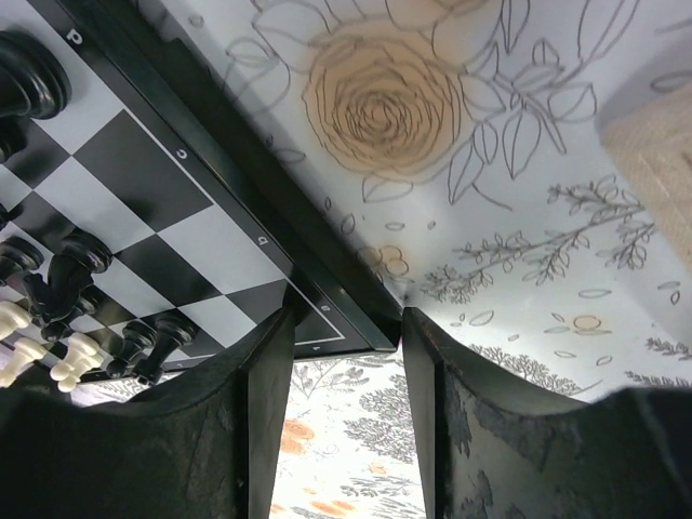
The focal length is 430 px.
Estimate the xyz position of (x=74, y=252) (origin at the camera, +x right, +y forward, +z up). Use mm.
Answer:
(-98, 149, 4)

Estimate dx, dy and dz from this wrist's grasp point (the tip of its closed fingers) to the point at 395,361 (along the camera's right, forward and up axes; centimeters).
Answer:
(2.1, 3.5, -2.3)

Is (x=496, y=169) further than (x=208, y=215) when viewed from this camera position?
No

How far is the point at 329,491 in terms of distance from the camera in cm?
38.1

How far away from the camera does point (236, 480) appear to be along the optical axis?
8.0cm

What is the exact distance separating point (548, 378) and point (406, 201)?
95 mm

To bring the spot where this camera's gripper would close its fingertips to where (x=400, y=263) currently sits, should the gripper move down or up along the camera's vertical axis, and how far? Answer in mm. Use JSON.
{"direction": "up", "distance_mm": 20}

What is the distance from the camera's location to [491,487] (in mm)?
62

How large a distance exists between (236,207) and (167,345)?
96 mm

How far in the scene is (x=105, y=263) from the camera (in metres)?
0.154

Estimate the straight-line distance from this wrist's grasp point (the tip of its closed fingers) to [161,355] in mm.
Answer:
91

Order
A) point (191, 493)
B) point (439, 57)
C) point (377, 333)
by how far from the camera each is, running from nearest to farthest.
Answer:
1. point (191, 493)
2. point (439, 57)
3. point (377, 333)

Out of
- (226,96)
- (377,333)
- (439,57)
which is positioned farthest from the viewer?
(377,333)

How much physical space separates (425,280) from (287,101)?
0.071 meters

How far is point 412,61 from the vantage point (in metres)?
0.091

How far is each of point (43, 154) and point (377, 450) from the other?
23.5 centimetres

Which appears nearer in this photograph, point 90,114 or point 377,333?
point 90,114

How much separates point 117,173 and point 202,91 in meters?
0.039

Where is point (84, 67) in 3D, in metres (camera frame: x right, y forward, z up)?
(-0.062, 0.098, 0.046)

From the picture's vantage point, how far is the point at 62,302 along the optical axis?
0.513 ft

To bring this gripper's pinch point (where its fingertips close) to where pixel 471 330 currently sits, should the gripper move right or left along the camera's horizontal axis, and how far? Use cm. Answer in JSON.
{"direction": "right", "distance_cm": 4.6}

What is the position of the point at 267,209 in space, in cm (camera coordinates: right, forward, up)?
(-2.3, 11.8, 1.5)

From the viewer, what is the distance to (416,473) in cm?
27.9

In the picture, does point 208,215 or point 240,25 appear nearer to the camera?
point 240,25

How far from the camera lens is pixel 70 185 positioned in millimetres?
131

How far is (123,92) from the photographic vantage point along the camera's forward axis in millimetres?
100

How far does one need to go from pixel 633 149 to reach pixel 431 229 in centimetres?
5.2
